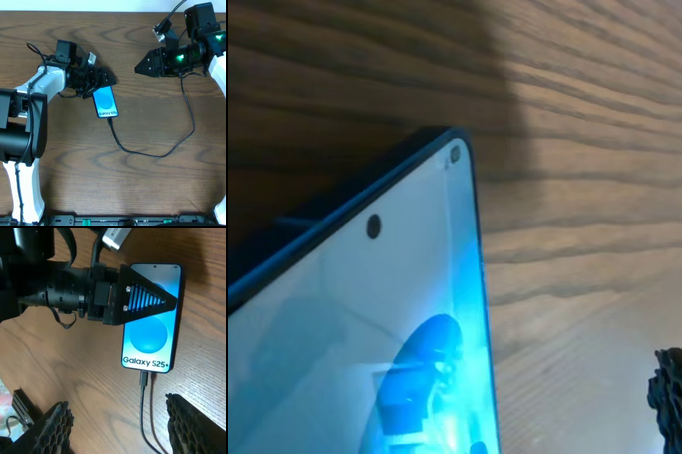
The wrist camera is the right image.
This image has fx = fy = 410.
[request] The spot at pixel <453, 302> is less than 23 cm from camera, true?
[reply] Yes.
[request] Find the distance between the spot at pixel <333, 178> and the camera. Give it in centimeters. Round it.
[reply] 8 cm.
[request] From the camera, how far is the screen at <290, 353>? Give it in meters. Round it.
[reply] 0.07 m.
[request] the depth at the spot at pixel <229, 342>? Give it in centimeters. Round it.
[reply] 7 cm.
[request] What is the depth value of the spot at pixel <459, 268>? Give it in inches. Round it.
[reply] 4 in.
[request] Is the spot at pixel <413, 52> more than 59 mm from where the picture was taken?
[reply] Yes.
